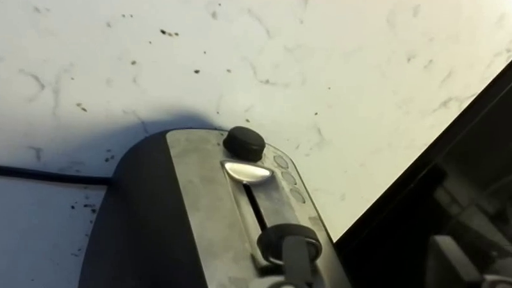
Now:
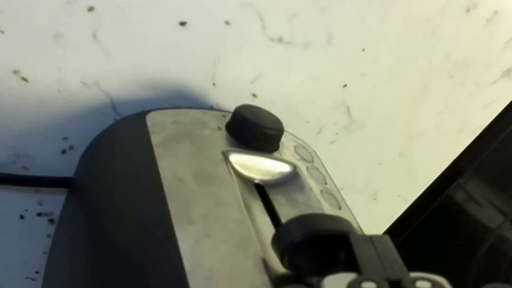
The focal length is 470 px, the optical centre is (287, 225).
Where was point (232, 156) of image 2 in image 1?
[227, 164]
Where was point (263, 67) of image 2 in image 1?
[254, 101]
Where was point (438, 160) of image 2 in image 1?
[393, 169]
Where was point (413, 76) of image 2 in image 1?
[369, 106]
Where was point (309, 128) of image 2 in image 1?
[289, 144]
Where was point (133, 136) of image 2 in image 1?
[157, 150]
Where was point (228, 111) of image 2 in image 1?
[226, 131]
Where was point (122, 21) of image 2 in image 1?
[154, 70]
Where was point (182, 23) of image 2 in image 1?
[196, 71]
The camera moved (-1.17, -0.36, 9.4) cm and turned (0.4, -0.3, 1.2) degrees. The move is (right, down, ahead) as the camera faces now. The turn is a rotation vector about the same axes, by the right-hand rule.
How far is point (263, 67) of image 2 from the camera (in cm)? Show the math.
In image 1: (254, 101)
Lens distortion: small
Without the rotation = (254, 101) rotated by (-0.4, 0.3, -1.2) degrees = (254, 105)
Disparity in y = 105 - 67 = 38 px
Pixels from centre = 105 - 225 = -120 px
Depth = (focal length * move down - pixels from centre * move ahead) / disparity = (470 * (-0.36) - (-120) * 9.4) / 38 = (-169.2 - (-1128)) / 38 = 958.8 / 38 = 25.2 cm
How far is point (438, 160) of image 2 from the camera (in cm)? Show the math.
In image 1: (393, 169)
Lens distortion: small
Without the rotation = (393, 169) rotated by (-0.4, 0.3, -1.2) degrees = (394, 170)
Disparity in x = 394 - 438 = -44 px
Pixels from centre = 394 - 287 = 107 px
Depth = (focal length * move right - pixels from centre * move ahead) / disparity = (470 * (-1.17) - 107 * 9.4) / (-44) = (-549.9 - 1005.8) / (-44) = -1555.7 / (-44) = 35.4 cm
